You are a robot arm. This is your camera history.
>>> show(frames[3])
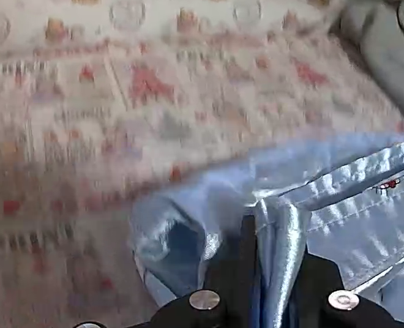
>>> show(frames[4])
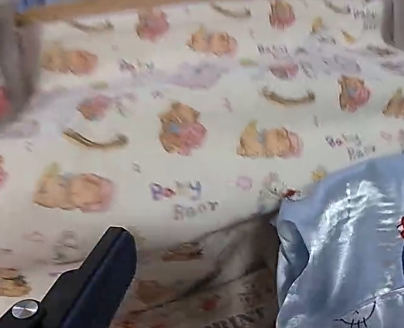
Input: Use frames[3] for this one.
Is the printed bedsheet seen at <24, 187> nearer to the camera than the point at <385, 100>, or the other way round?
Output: the printed bedsheet seen at <24, 187>
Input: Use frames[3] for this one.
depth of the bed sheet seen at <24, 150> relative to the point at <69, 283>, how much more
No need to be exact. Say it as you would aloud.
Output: fifty-two millimetres
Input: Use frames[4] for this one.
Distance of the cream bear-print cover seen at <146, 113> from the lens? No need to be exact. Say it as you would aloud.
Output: two hundred thirty millimetres
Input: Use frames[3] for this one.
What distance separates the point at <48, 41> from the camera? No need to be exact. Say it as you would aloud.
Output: three hundred seven millimetres
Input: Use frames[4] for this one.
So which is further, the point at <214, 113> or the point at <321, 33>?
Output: the point at <321, 33>
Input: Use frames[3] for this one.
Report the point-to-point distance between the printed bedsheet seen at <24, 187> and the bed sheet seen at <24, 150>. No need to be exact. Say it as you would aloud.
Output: thirty-one millimetres
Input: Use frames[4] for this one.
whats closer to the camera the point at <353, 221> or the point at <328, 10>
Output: the point at <353, 221>
